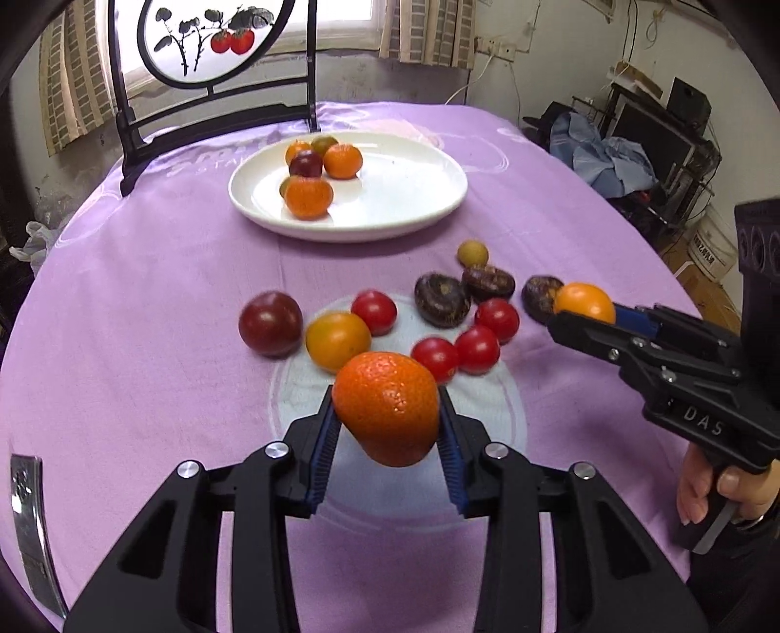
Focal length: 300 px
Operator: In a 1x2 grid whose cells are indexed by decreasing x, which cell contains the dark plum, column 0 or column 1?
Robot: column 1
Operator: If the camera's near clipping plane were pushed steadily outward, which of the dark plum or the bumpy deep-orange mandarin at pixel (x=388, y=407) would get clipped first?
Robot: the bumpy deep-orange mandarin
